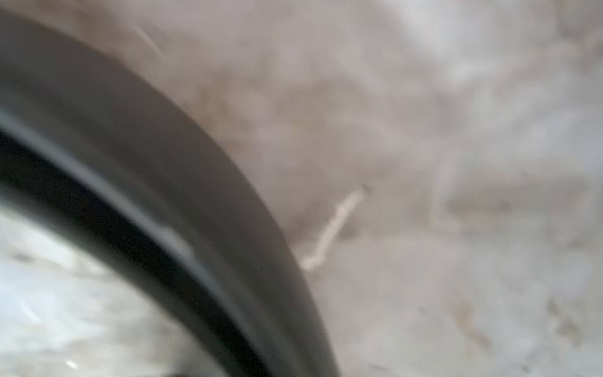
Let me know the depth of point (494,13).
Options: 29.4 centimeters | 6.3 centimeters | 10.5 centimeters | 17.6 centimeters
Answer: 6.3 centimeters
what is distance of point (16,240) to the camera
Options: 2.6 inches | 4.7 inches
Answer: 2.6 inches
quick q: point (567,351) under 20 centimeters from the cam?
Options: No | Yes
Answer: Yes
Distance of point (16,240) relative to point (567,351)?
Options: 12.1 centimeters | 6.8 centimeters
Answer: 12.1 centimeters
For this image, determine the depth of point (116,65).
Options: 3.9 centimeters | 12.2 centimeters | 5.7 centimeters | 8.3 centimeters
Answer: 5.7 centimeters
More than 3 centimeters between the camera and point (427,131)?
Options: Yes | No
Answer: Yes
